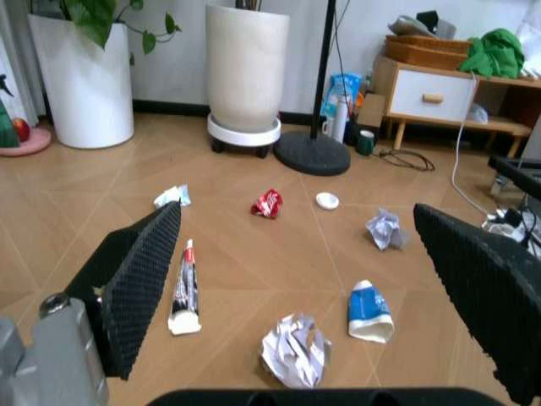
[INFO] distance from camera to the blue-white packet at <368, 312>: 685 mm
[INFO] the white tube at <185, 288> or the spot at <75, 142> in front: The white tube at <185, 288>
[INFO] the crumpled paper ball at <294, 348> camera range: 546 mm
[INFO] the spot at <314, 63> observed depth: 1752 mm
